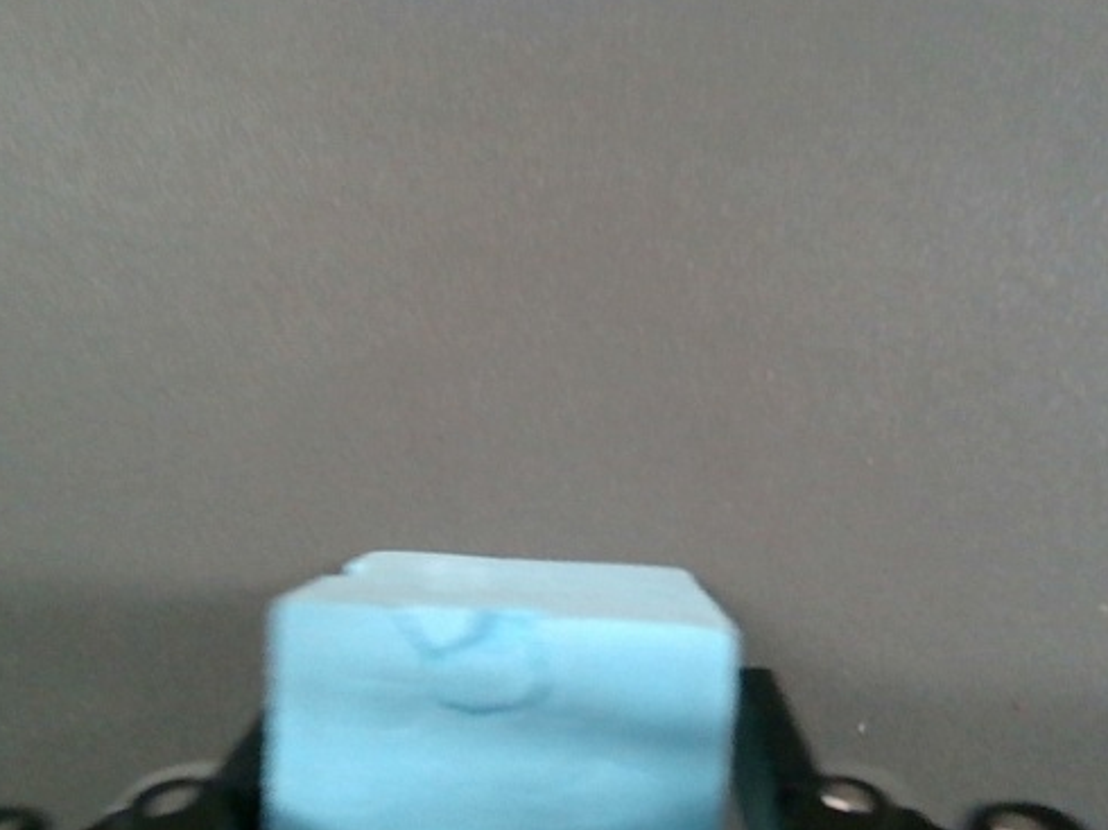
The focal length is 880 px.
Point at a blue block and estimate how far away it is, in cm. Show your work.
Position in the image: (500, 736)
Endpoints: (268, 746), (729, 761)
Span in the image = √((729 − 268)² + (761 − 746)²) = 461 px
Actual span ≈ 6.5 cm
Distance from the camera = focal length × actual span / span in the image = 880 × 6.5 / 461 = 12.4 cm
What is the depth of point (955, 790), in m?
0.17
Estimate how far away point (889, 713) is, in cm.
17.0
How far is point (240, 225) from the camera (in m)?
0.17
